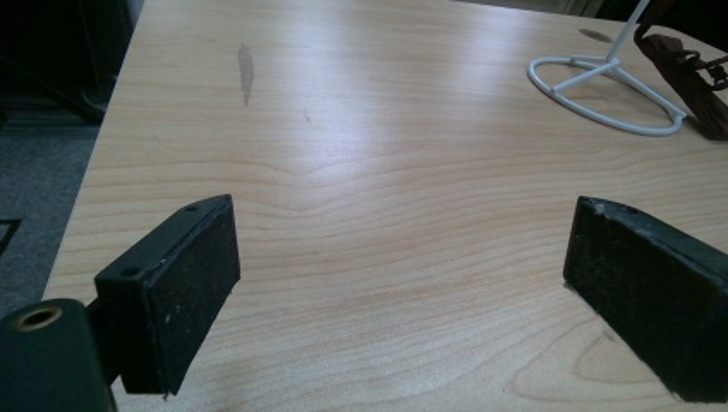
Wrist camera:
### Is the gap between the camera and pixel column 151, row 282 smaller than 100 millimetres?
Yes.

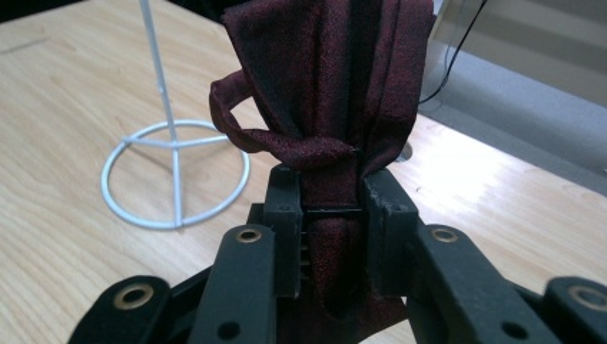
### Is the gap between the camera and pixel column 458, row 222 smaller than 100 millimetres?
No.

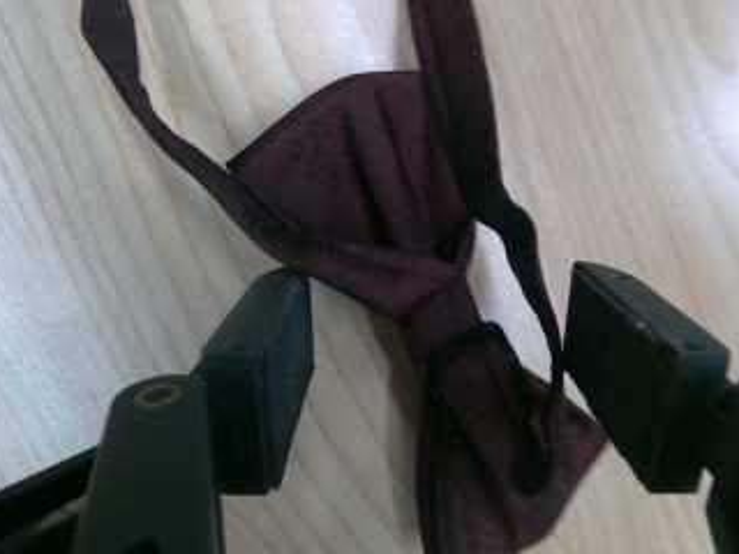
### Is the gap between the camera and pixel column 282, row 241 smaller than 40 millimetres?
No.

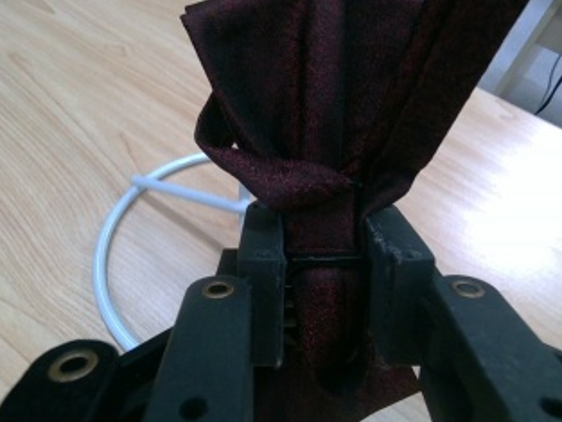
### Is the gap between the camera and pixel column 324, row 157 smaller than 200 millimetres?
Yes.

